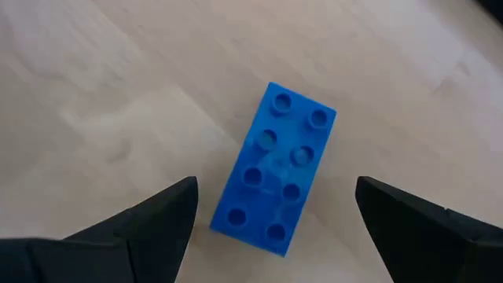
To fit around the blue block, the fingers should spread 3.2 centimeters.
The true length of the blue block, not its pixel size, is 6.3 centimeters.
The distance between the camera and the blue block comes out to 10.1 centimeters.
